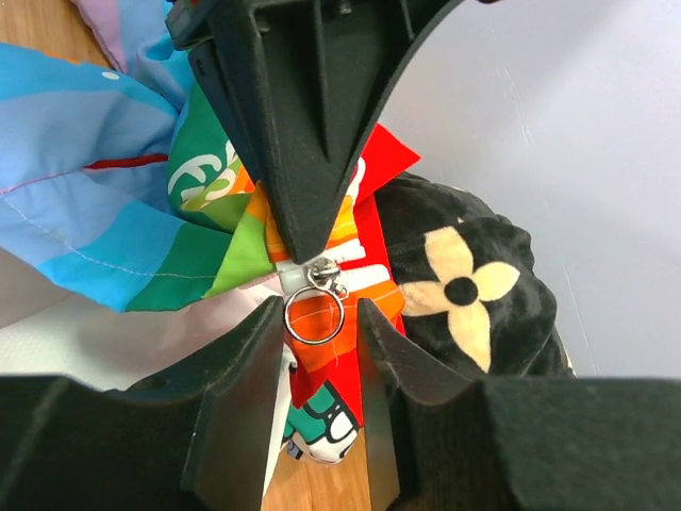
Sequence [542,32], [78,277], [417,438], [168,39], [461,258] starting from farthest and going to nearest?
[542,32] → [461,258] → [168,39] → [78,277] → [417,438]

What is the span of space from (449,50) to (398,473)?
80.7cm

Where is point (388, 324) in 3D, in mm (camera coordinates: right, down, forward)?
(14, 20, 114)

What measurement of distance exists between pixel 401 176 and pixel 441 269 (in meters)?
0.147

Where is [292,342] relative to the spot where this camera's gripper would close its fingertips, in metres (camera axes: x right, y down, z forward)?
(-0.010, 0.013, 0.003)

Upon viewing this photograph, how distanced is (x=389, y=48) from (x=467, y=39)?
2.273 feet

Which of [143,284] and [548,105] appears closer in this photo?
[143,284]

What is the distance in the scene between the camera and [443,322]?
404mm

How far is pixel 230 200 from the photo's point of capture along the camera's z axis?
205 millimetres

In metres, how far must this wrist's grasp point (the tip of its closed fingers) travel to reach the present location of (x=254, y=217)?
0.039

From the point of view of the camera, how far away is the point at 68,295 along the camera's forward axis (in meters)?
0.202

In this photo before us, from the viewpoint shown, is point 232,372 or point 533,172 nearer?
point 232,372

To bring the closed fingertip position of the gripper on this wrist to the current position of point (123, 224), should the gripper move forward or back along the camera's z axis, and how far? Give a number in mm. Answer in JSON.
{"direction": "forward", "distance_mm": 28}

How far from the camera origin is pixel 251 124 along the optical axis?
4.75 inches

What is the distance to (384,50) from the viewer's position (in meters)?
0.140

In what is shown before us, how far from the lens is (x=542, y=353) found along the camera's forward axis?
1.435 ft

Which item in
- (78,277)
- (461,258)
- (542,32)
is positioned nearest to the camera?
(78,277)

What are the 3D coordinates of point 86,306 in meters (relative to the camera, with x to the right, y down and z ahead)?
(-0.123, 0.026, 0.202)

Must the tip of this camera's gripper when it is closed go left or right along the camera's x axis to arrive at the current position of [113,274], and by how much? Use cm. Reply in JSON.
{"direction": "left", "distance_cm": 7.6}

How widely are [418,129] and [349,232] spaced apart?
66.3 cm

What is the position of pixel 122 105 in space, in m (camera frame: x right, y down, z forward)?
(-0.115, -0.079, 0.219)

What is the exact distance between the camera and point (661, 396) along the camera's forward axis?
0.106ft

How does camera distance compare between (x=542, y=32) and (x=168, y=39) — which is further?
(x=542, y=32)

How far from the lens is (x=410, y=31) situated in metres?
0.138

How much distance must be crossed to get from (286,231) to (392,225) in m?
0.279

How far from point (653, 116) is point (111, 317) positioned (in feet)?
2.459

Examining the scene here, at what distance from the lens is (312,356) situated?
15.5cm
